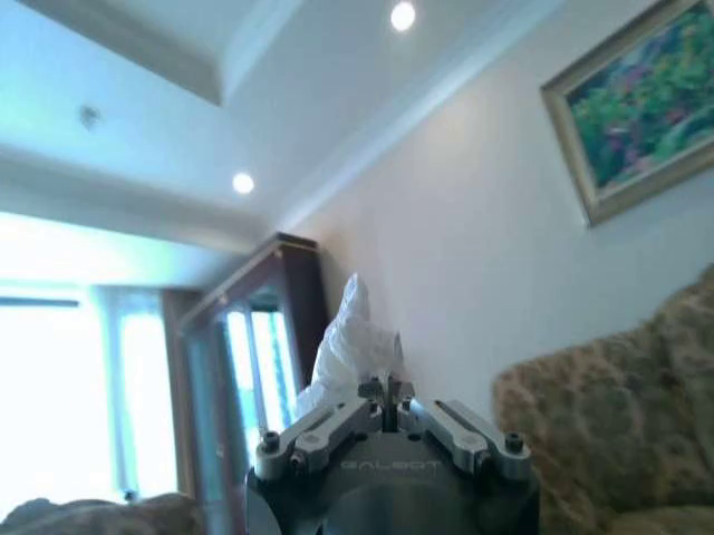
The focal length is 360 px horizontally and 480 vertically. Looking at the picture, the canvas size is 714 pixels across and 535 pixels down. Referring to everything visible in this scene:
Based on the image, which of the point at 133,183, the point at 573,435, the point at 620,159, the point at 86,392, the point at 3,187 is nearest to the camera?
the point at 573,435

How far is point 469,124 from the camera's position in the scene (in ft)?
7.406

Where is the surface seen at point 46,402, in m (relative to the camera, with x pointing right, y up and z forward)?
(-2.365, -0.749, 2.701)

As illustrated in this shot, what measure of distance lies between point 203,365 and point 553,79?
3.000 metres

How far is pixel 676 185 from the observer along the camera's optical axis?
1.657 meters

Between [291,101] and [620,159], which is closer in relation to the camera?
[620,159]

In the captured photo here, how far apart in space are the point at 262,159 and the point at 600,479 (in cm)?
242.1

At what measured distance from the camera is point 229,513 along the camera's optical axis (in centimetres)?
276.6

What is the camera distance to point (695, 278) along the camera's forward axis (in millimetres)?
1583

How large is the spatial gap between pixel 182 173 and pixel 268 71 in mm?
928

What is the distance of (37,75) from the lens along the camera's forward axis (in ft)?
5.506

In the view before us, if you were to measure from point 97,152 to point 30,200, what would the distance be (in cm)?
41.7

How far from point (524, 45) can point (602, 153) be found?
65.8cm

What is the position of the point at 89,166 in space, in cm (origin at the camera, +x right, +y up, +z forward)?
(-167.6, 48.4, 222.8)

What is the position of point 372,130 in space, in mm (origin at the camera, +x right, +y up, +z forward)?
(87, 767, 2643)

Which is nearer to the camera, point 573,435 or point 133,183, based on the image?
point 573,435

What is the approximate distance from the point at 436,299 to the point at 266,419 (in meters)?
1.352

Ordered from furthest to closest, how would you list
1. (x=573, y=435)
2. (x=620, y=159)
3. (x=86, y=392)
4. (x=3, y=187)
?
(x=86, y=392) > (x=3, y=187) > (x=620, y=159) > (x=573, y=435)

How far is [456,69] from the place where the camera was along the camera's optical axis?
230.7 centimetres

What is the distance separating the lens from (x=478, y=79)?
2243 mm

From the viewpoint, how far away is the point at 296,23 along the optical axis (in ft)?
6.113

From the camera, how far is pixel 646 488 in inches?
52.63

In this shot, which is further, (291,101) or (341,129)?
(341,129)
